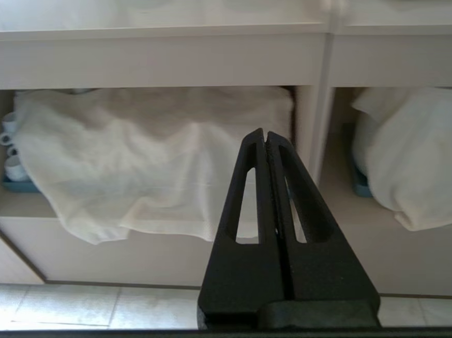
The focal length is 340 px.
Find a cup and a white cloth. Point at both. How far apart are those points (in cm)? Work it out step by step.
Cup: at (16, 173), depth ~ 92.4 cm
White cloth: at (129, 150), depth ~ 81.9 cm
Offset in the image plane ~ 35.3 cm
Depth offset = 92.4 - 81.9 = 10.5 cm
Total distance = sqrt(offset in the image plane**2 + depth offset**2) = sqrt(35.3**2 + 10.5**2) = 36.8 cm
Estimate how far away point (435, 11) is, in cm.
50.0
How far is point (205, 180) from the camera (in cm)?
81.7
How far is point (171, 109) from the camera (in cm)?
82.8
